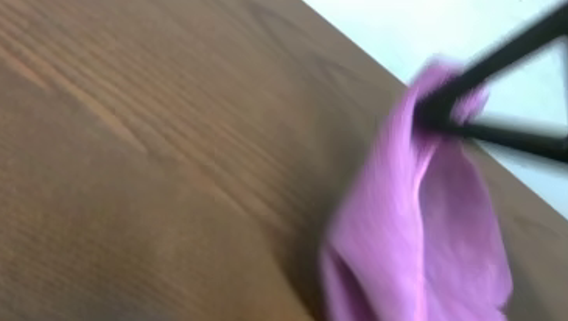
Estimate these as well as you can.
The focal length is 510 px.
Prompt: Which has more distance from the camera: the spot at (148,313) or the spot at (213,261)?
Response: the spot at (213,261)

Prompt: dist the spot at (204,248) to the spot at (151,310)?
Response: 5.2 centimetres

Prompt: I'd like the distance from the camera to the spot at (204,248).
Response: 28.5 centimetres

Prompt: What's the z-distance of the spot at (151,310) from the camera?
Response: 24.3 centimetres

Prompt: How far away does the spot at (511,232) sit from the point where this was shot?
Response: 55.2 centimetres

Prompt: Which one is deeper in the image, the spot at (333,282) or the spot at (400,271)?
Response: the spot at (333,282)

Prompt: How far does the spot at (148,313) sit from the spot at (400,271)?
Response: 12.2 centimetres

